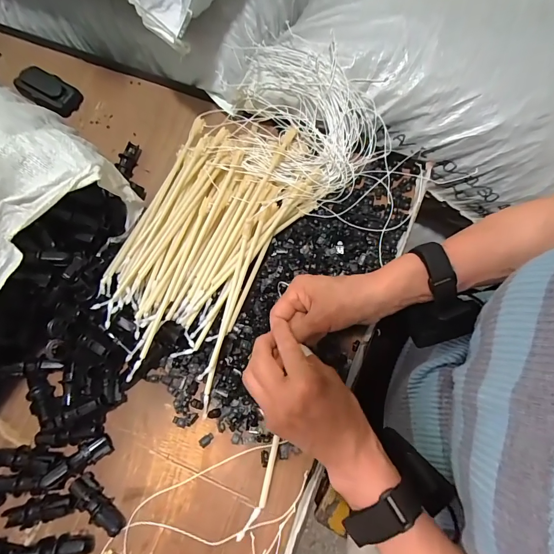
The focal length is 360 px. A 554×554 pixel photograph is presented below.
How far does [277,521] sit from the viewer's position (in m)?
0.365

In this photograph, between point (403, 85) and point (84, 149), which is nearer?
point (84, 149)

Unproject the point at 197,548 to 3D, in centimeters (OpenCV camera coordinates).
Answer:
(-7.8, 26.4, 36.4)

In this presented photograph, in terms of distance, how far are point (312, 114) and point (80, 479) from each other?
0.510 m

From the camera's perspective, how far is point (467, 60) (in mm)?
456

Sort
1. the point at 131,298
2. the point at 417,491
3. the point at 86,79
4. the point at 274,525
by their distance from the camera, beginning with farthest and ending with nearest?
the point at 86,79, the point at 131,298, the point at 274,525, the point at 417,491

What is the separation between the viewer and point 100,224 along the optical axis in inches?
16.41

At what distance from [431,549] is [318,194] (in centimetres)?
36.3

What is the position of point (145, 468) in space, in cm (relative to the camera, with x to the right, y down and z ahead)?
(-13.9, 20.2, 39.0)

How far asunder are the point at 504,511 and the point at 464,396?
8.7 cm

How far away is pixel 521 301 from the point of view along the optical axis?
24.5 centimetres

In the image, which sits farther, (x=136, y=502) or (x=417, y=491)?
(x=136, y=502)

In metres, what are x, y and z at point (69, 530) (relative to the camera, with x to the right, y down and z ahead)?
(-0.211, 0.256, 0.378)

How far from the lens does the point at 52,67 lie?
551 millimetres

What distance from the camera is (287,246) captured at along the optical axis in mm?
454

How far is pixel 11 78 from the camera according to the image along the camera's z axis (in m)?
0.564

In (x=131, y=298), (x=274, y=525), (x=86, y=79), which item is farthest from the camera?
(x=86, y=79)

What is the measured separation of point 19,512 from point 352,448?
0.345 metres

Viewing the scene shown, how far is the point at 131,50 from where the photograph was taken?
542mm

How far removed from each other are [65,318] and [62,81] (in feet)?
1.259

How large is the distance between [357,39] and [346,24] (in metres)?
0.028

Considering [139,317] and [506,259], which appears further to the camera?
[139,317]

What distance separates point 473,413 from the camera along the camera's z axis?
26.4 centimetres
